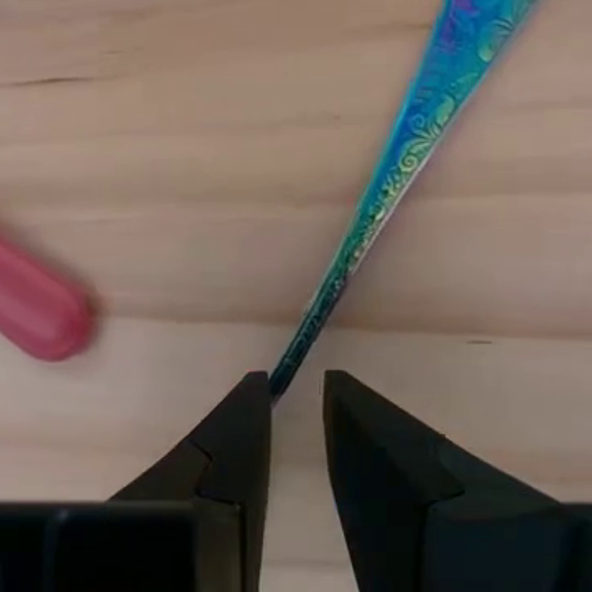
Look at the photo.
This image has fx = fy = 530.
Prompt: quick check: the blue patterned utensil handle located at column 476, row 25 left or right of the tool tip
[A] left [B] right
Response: [B] right

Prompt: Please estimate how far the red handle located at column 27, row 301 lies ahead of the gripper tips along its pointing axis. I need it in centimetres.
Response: 2.1 centimetres

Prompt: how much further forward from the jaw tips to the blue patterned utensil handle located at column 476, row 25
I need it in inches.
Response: 0.8 inches

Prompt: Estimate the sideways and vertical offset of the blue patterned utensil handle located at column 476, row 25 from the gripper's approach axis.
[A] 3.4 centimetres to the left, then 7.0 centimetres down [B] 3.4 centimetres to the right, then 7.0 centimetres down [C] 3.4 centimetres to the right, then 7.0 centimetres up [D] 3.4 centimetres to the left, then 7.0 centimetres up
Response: [C] 3.4 centimetres to the right, then 7.0 centimetres up

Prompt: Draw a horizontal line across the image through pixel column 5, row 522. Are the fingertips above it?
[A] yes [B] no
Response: [A] yes

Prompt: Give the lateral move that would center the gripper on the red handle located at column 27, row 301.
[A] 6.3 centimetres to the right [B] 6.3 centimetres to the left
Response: [B] 6.3 centimetres to the left

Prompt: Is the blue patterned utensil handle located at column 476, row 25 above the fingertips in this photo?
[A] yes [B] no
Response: [A] yes

